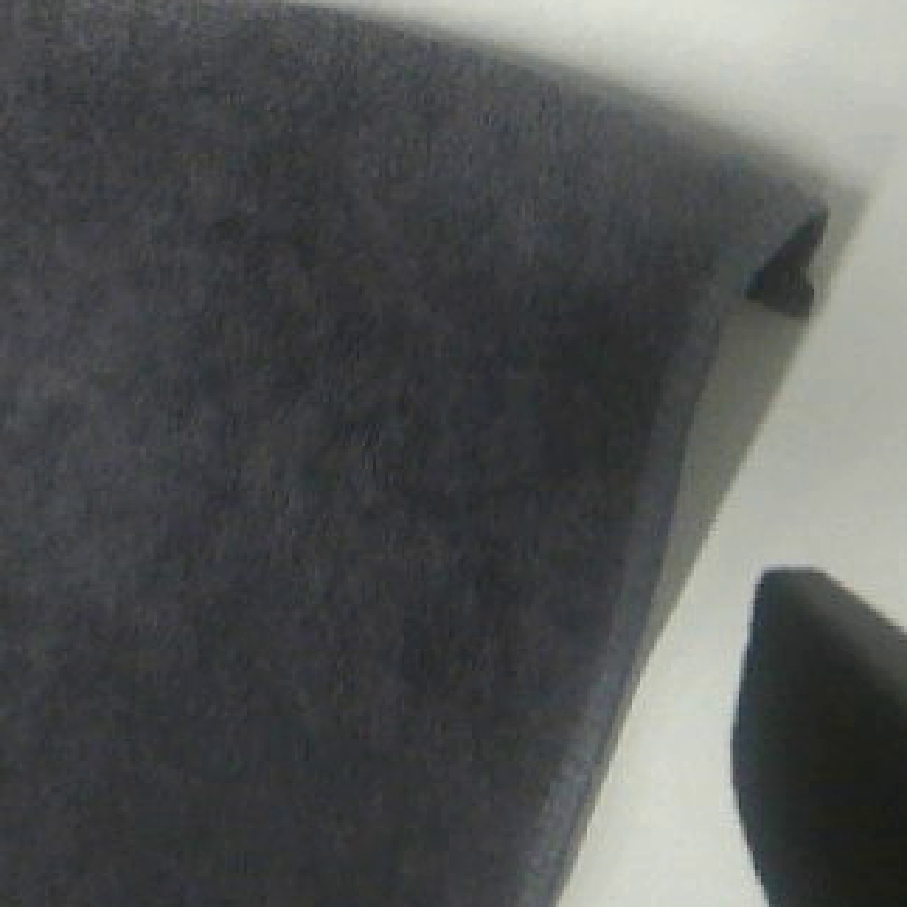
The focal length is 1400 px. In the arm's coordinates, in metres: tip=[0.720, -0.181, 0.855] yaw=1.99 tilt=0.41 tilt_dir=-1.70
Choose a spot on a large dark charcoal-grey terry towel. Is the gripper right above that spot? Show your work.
Large dark charcoal-grey terry towel: pixel (268, 335)
Going straight down, the gripper lands at: (580, 413)
Error right in the picture ≈ -0.053 m
Error up in the picture ≈ 0.009 m
Picture right, in the arm's axes = (cos(yaw), sin(yaw)) = (cos(1.99), sin(1.99)) = (-0.407, 0.913)
Picture up, in the arm's axes = (-sin(yaw), cos(yaw)) = (-0.913, -0.407)
Move = error right × picture right + error up × picture up = -0.053 × (-0.407, 0.913) + 0.009 × (-0.913, -0.407) = (0.013, -0.052) m
Goal = tip + move = (0.720, -0.181) + (0.013, -0.052) = (0.733, -0.233) m
Distance to move = √(0.013² + (-0.052)²) = 0.054 m
Lined up (within 0.02 m)? 0.054 ≥ 0.02, so no
